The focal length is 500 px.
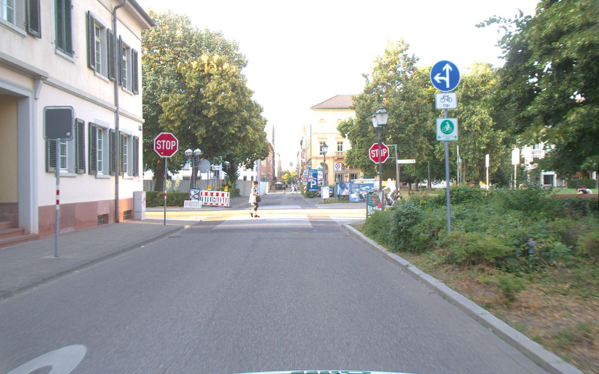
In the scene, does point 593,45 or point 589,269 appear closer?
point 589,269

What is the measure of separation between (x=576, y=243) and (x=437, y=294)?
288 centimetres

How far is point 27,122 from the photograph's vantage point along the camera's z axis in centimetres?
1280

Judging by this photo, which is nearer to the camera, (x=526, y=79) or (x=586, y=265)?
(x=586, y=265)

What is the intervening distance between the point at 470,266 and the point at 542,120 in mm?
4724

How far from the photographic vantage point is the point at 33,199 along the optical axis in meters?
13.0

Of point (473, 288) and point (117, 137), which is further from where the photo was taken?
point (117, 137)

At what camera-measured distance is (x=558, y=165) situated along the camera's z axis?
35.9ft

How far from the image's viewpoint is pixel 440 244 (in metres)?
9.28

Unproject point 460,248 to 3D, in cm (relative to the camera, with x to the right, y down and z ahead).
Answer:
(245, 96, 788)

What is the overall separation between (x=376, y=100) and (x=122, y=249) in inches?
1533

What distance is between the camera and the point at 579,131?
10.1 meters

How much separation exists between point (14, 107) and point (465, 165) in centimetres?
3379

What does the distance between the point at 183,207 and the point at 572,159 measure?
27119mm

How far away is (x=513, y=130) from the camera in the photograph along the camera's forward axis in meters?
12.5

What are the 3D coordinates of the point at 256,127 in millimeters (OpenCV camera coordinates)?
(-3523, -3995, 37097)

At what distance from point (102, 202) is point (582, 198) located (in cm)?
1476

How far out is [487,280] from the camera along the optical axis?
6.25 metres

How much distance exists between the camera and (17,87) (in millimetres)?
12138

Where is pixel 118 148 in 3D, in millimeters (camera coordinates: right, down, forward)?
(-7022, -1273, 18976)

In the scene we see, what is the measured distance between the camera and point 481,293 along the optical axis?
6.76 m

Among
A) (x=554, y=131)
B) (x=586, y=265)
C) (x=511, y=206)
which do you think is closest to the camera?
(x=586, y=265)

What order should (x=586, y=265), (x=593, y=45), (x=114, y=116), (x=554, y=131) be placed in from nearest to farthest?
(x=586, y=265)
(x=593, y=45)
(x=554, y=131)
(x=114, y=116)
